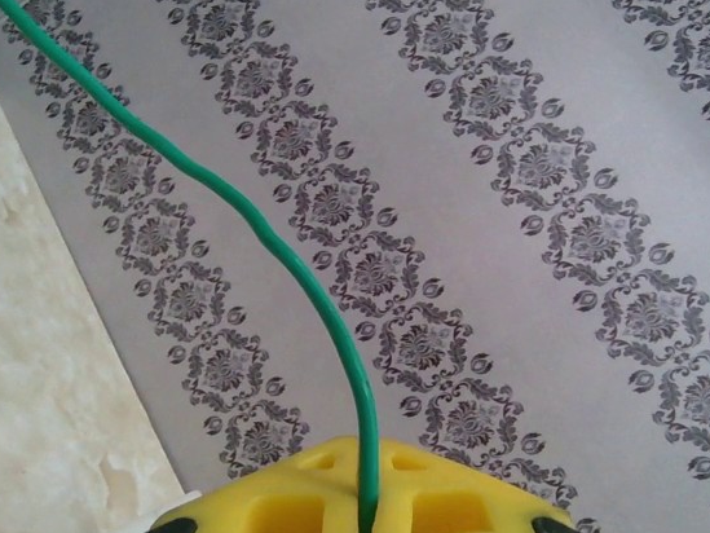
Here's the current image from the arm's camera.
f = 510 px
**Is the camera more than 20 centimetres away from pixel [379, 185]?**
Yes

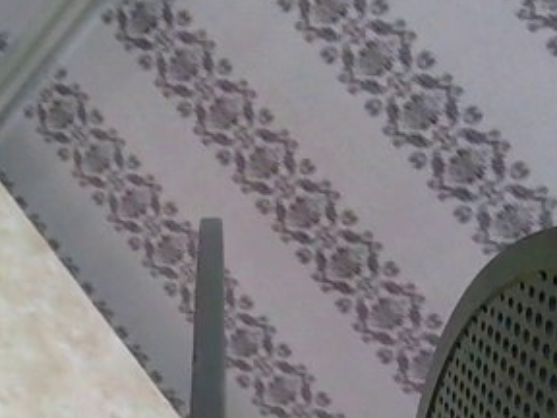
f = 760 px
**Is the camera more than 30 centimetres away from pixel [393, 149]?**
Yes

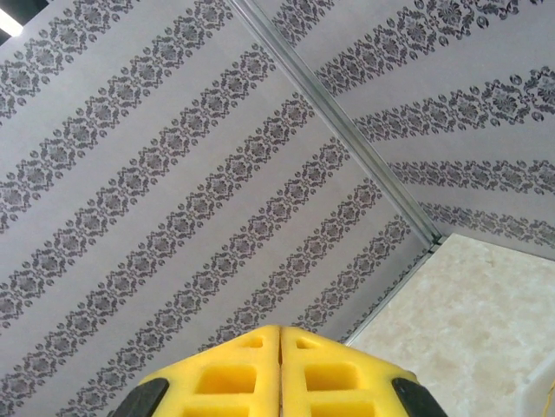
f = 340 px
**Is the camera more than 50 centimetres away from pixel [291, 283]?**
Yes

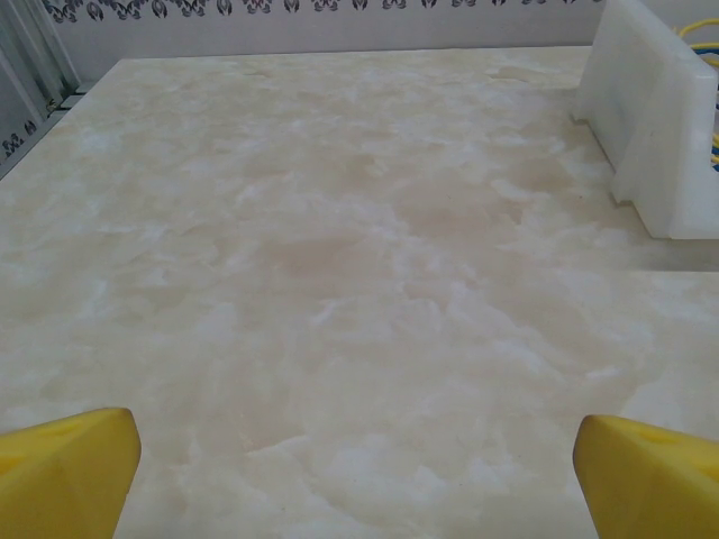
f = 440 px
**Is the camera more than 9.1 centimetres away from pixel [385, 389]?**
Yes

